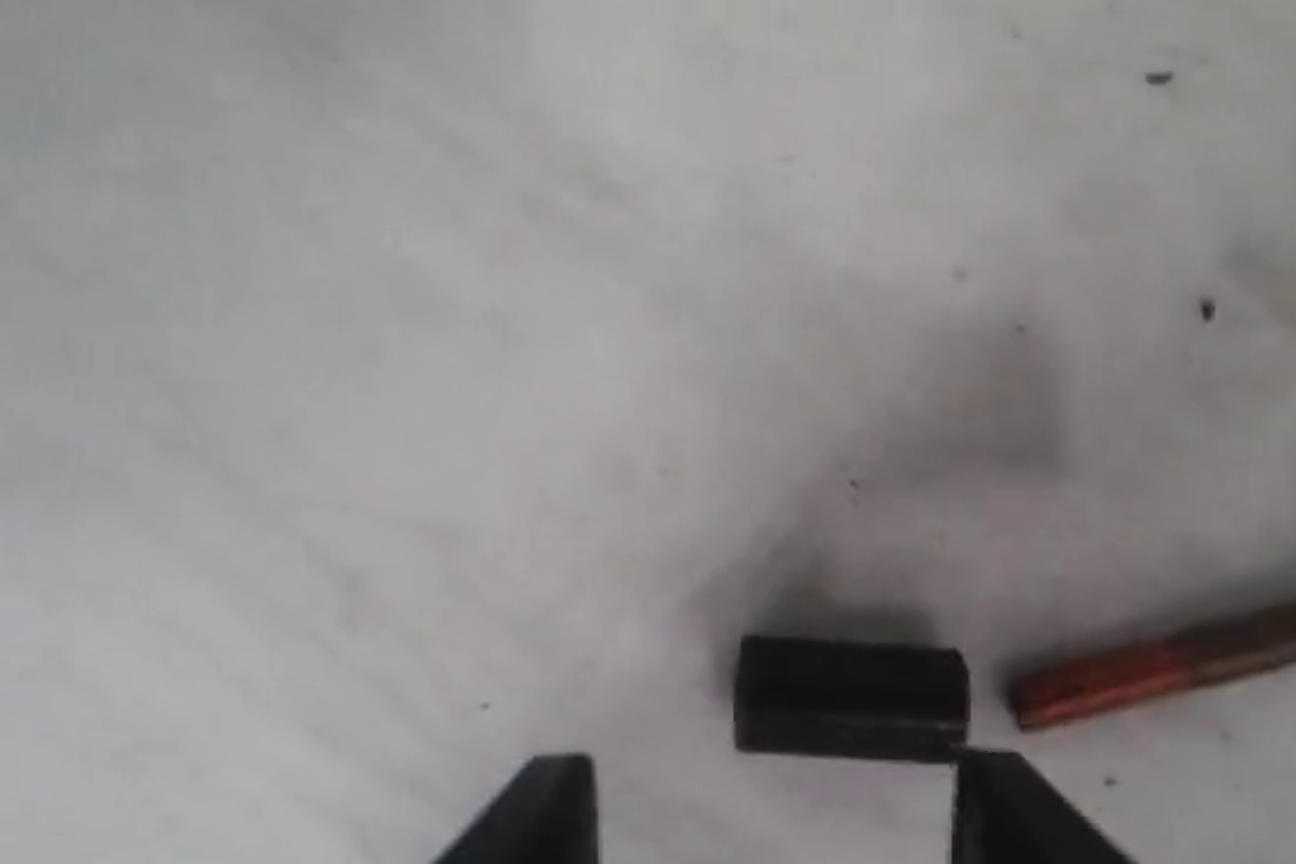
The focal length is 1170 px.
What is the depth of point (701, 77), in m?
0.181
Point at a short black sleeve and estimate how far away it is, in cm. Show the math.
Position in the image: (853, 699)
Edges: (733, 692), (970, 707)
Span in pixels = sqrt((970 - 733)^2 + (707 - 692)^2) = 237 px
Actual span: about 3.5 cm
Depth = focal length * actual span / span in pixels = 1170 * 3.5 / 237 = 17.3 cm
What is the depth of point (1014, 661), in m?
0.192
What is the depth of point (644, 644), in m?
0.188
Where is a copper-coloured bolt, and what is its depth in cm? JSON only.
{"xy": [1259, 632], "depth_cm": 18.6}
